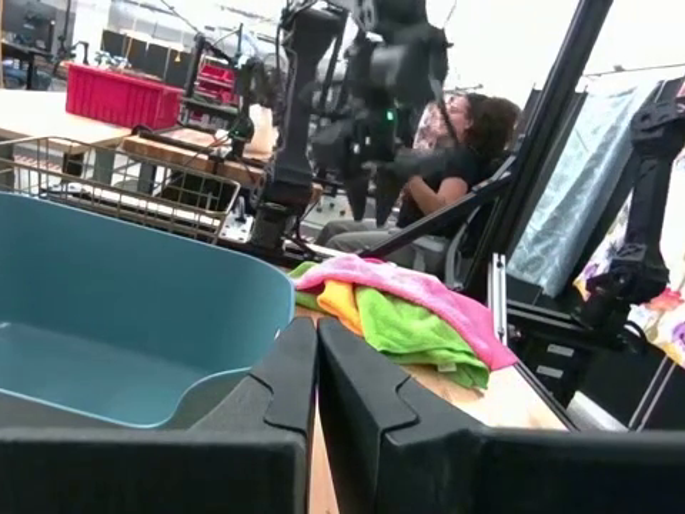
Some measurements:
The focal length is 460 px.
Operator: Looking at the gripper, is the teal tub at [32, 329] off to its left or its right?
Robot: For the teal tub at [32, 329], it's left.
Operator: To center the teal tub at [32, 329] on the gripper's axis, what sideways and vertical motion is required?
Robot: The gripper should go 0.232 m to the left and 0.144 m down.
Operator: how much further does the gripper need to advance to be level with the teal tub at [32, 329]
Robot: 0.271 m from the fingertips.
